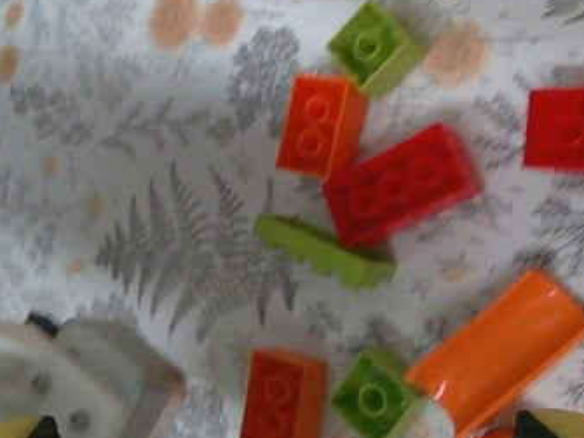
The camera is separated from point x=295, y=358 by 327 mm.
When the long orange block @ x=499, y=353 and point x=260, y=238 are compared by camera distance, the farther is point x=260, y=238.
From the camera's viewpoint, the farther of point x=487, y=304 and point x=250, y=11 is point x=250, y=11.
Measured point to point, the long orange block @ x=499, y=353 and point x=260, y=238 are 143 mm apart.
Looking through the camera, point x=445, y=327 is about 303 mm away.
In camera coordinates, point x=147, y=248 has a depth of 411 mm.
Point x=140, y=274 appears at a camera distance of 412 mm.
